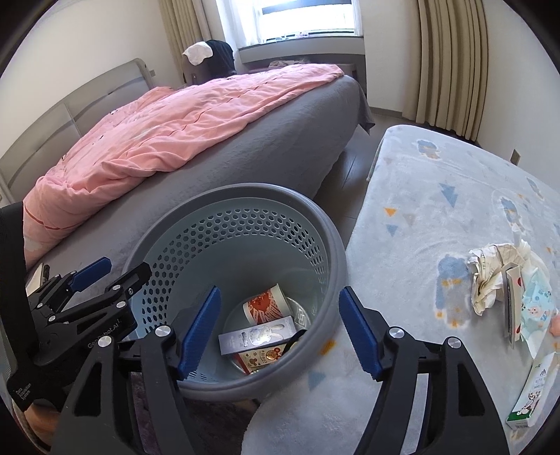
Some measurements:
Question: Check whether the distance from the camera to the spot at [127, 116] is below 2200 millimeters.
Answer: yes

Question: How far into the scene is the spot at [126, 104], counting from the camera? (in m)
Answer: Roughly 1.378 meters from the viewpoint.

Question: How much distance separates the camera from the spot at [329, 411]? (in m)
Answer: The depth is 0.118 meters.

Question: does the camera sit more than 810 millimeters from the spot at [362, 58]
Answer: yes

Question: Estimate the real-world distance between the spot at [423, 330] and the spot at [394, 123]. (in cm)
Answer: Approximately 185.3 centimeters.

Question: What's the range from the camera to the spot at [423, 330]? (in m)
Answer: Estimated at 0.144 meters.

